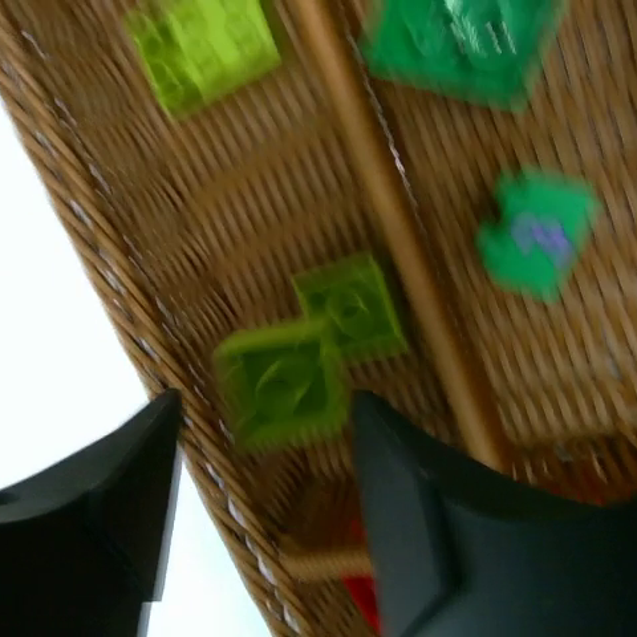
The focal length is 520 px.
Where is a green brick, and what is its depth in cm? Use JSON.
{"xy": [469, 49], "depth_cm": 14.9}
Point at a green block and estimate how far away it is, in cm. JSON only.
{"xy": [280, 372], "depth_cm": 18.9}
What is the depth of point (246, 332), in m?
0.231
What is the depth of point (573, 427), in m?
0.198
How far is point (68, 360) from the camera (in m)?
0.290
